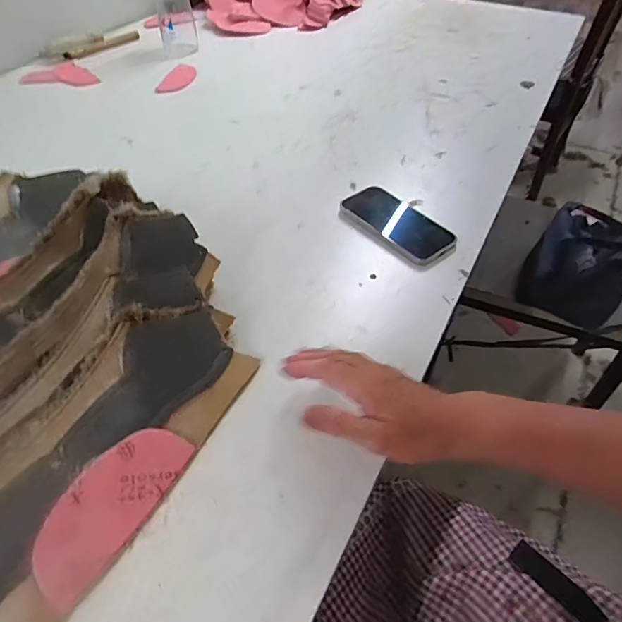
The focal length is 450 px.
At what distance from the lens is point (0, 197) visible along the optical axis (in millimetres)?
429

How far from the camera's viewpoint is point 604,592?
447mm

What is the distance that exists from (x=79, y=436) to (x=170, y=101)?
0.711 meters

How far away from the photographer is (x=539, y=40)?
1032 millimetres

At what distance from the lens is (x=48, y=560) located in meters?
0.317

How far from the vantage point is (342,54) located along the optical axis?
3.380 ft

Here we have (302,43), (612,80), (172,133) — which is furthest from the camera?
(612,80)

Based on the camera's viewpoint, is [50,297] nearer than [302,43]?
Yes

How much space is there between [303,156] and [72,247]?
425mm

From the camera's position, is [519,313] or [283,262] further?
[519,313]

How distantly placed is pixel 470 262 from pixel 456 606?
0.380 metres

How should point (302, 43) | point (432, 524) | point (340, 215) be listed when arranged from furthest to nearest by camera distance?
point (302, 43)
point (340, 215)
point (432, 524)

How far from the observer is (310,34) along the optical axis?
1.122 m

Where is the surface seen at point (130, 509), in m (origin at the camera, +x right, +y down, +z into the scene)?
(-0.141, 0.155, 0.354)

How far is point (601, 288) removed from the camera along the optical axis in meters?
0.795

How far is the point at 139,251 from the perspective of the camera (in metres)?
0.425

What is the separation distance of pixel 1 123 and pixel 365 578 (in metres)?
0.907

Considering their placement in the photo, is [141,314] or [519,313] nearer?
[141,314]

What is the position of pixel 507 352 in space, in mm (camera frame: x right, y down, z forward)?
(544, 116, 1252)

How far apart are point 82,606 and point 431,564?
0.371 m

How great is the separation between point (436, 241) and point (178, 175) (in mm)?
409

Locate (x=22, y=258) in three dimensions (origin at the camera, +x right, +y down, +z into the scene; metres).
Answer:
(-0.236, -0.043, 0.371)

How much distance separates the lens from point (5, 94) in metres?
0.854
